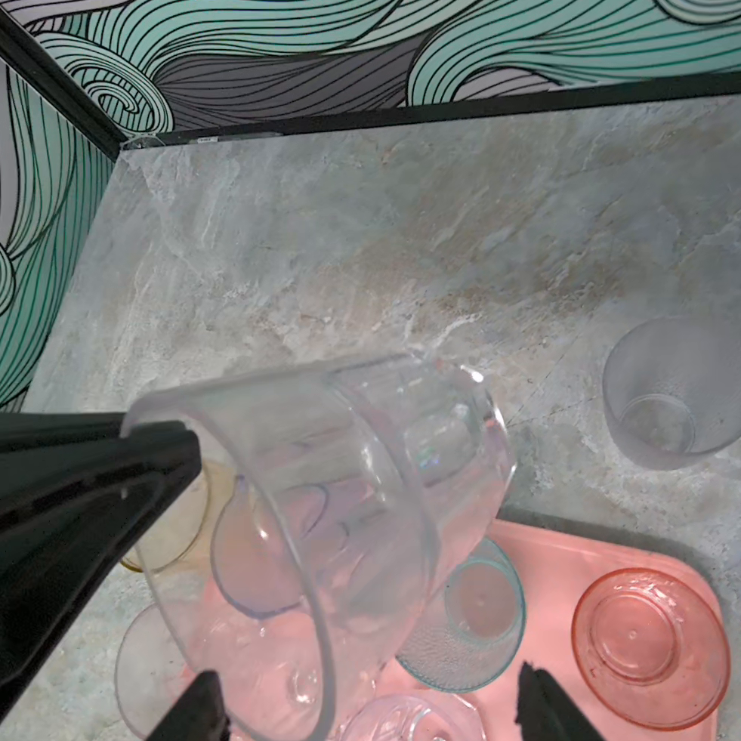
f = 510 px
Where is the salmon-pink tray at (561,562) left-right relative to the gripper fingers, and how far?
A) 140 mm left
B) 140 mm right
B
How far must you still advance to be level with the salmon-pink tray at (561,562)?
A) 452 mm
B) 103 mm
C) 49 mm
D) 215 mm
D
